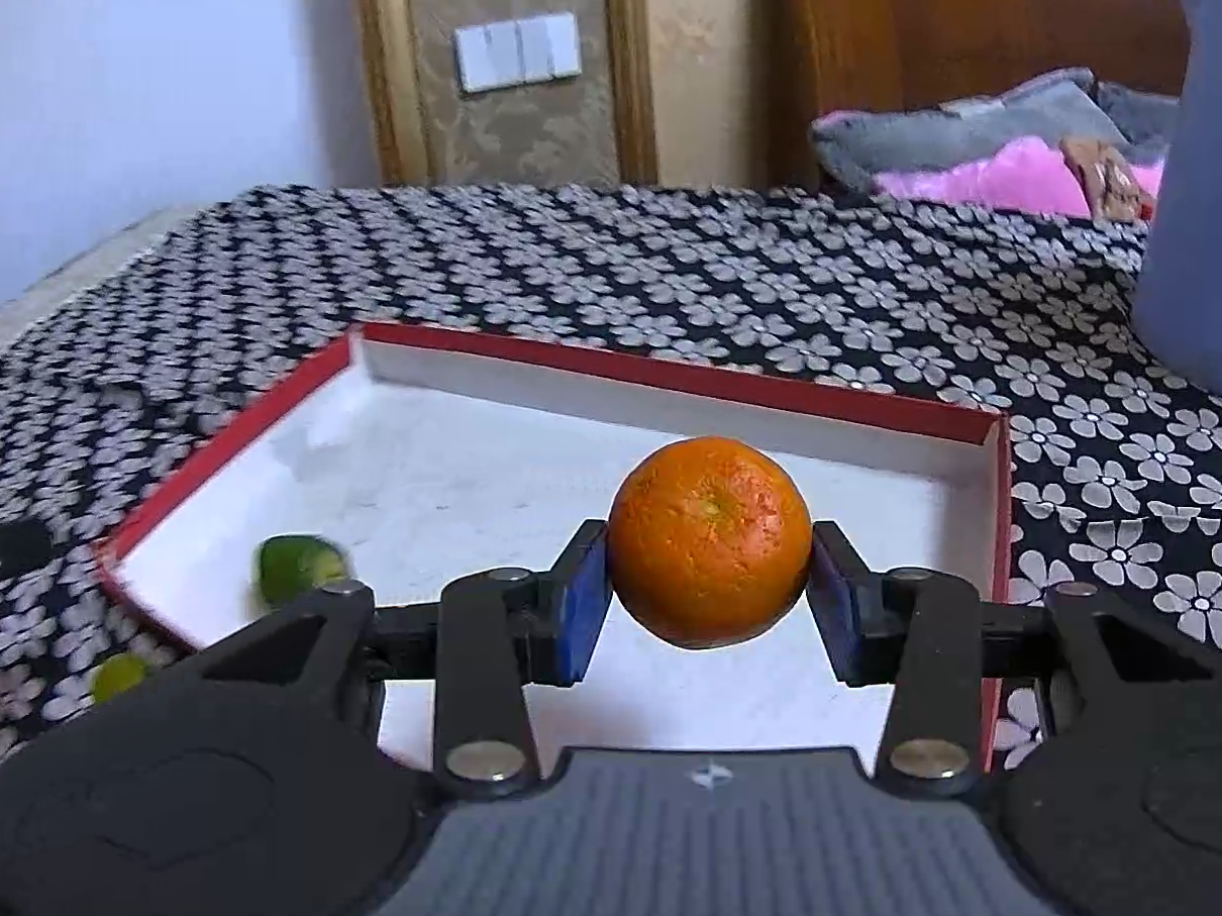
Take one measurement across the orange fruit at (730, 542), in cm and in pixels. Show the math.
Physical size ≈ 3.4 cm
Edges: (607, 542), (810, 542)
Size in the image = 810 - 607 = 203 px
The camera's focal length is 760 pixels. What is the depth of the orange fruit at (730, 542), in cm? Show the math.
Distance from the camera = focal length * physical size / size in the image = 760 * 3.4 / 203 = 12.7 cm
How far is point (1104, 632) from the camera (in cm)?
7.6
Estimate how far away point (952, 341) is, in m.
0.396
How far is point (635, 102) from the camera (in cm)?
107.9
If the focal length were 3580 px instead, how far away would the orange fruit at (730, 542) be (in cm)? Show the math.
Distance from the camera = focal length * physical size / size in the image = 3580 * 3.4 / 203 = 60.0 cm
